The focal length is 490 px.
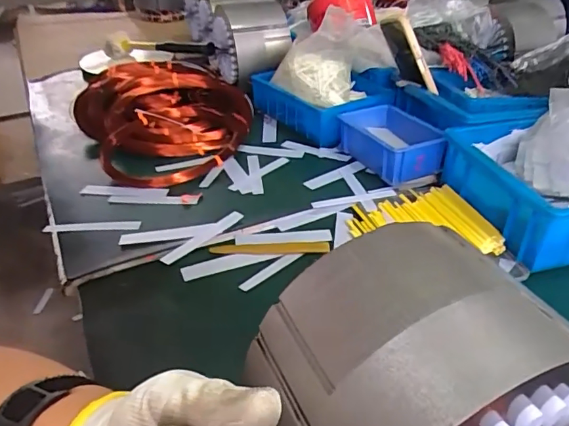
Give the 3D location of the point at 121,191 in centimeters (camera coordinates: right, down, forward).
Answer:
(-20.9, -2.8, 63.8)

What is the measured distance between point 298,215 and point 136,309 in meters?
0.211

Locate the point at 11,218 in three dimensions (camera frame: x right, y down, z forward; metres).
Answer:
(-1.029, 0.021, 1.888)

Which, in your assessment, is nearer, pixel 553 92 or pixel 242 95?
pixel 553 92

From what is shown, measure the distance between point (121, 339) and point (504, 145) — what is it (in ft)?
1.687

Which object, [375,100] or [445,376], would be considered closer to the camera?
[445,376]

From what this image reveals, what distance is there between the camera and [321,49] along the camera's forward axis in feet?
2.541

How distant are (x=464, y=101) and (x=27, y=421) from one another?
0.610 metres

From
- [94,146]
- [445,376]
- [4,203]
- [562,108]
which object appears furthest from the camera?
[4,203]

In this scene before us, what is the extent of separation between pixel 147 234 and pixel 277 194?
169mm

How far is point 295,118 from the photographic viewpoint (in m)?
0.784

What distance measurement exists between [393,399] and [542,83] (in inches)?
26.94

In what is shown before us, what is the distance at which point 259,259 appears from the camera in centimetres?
53.3

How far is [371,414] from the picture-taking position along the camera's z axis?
7.24 inches

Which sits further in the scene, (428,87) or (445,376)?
(428,87)

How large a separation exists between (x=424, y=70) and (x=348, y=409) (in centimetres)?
60.1

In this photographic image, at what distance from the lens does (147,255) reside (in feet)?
1.713

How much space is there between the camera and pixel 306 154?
721 millimetres

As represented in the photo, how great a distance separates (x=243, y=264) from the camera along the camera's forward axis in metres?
0.530

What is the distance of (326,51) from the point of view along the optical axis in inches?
30.50

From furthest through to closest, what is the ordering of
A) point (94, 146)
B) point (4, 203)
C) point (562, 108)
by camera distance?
point (4, 203)
point (94, 146)
point (562, 108)

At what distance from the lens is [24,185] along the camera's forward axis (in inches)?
74.79

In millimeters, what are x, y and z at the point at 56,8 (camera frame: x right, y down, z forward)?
(-695, -627, 1522)
